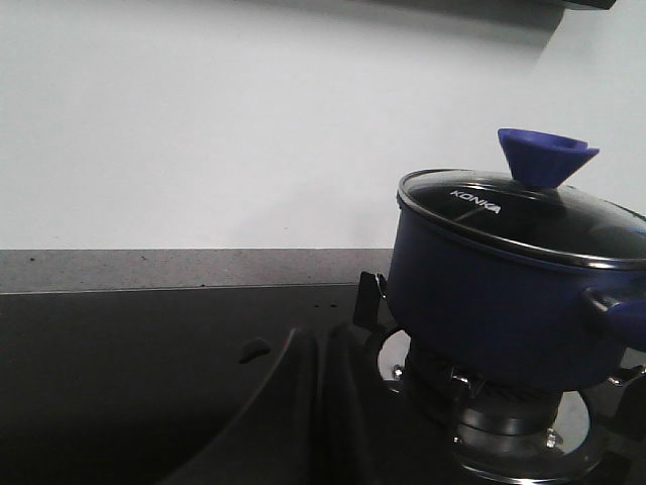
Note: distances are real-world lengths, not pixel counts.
The distance separating the point at (538, 315) and the point at (397, 416) is roughly 21.7 cm.
A string stretched from the point at (566, 416) to the point at (549, 179) would measure 16.7 cm.
The point at (341, 115) has a depth from the camera of 54.3 cm.
